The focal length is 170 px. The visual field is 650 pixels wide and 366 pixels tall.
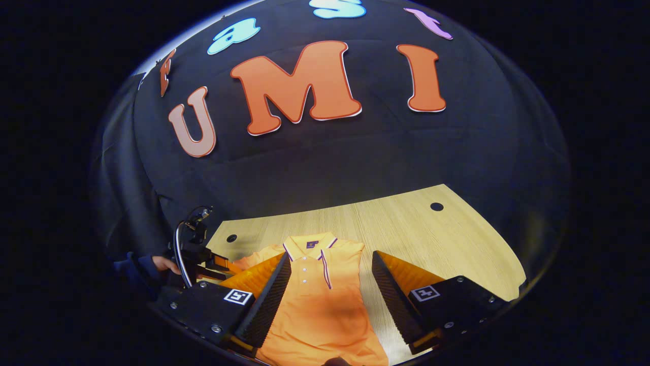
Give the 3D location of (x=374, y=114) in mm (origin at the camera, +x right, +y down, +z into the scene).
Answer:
(146, -250, 434)

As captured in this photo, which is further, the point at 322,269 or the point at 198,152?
the point at 198,152

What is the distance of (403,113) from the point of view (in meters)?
0.423

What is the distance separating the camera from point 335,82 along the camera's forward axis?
0.369 metres

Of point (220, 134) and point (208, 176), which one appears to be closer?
point (220, 134)

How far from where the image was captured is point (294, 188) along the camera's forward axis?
1.995 ft

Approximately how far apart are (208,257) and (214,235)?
46.9 cm

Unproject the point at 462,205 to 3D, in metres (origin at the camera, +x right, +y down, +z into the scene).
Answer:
(0.519, 0.076, 0.458)

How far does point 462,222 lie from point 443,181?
27.1 centimetres

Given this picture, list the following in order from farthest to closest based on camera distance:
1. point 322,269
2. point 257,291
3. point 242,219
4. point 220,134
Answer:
point 242,219 > point 220,134 > point 322,269 > point 257,291

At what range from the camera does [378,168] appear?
559 mm

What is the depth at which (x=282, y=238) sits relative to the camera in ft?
1.793

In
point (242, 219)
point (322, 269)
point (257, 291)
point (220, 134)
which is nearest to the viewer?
point (257, 291)

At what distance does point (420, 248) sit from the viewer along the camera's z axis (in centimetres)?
37.5

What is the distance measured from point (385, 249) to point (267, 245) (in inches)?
15.37

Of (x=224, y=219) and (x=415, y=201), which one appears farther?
(x=224, y=219)

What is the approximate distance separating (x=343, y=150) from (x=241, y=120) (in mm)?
351

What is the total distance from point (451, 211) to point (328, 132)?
1.722 feet

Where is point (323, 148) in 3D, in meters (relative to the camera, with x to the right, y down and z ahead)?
(-0.008, -0.142, 0.509)

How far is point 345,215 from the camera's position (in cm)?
59.9

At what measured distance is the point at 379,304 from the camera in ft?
0.838

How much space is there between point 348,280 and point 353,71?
62.7 cm

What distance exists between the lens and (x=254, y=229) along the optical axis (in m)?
0.625
